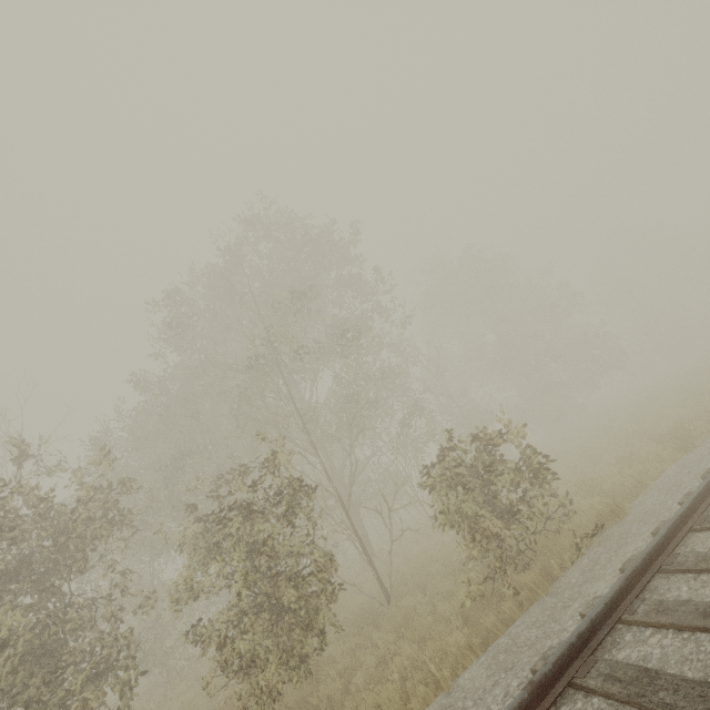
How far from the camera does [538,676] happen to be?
3.38m

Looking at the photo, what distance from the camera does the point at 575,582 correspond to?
5465 millimetres

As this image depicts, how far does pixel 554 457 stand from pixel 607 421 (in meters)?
5.56

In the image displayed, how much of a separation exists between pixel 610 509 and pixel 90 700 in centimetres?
1006

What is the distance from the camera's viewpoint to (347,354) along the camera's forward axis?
701 inches

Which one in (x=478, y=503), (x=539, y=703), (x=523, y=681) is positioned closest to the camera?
(x=539, y=703)

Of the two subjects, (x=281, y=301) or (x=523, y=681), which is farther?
(x=281, y=301)

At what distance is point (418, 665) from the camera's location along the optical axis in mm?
5871

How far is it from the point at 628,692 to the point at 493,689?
1.77 meters

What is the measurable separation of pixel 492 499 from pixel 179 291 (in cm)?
1499

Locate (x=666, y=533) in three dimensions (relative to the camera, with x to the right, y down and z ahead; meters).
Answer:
(4.11, 2.35, 4.68)

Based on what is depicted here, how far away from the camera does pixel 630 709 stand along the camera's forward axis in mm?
2877

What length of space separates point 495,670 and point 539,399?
26475 mm

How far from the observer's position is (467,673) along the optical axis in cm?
469

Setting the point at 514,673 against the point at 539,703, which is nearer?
the point at 539,703

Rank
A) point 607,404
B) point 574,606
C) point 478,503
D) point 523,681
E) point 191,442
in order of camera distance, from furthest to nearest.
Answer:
1. point 607,404
2. point 191,442
3. point 478,503
4. point 574,606
5. point 523,681

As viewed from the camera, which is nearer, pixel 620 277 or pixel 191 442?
pixel 191 442

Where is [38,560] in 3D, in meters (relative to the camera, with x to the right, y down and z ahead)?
(-6.15, 4.00, 6.90)

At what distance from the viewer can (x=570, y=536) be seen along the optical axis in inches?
290

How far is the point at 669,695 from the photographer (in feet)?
9.04
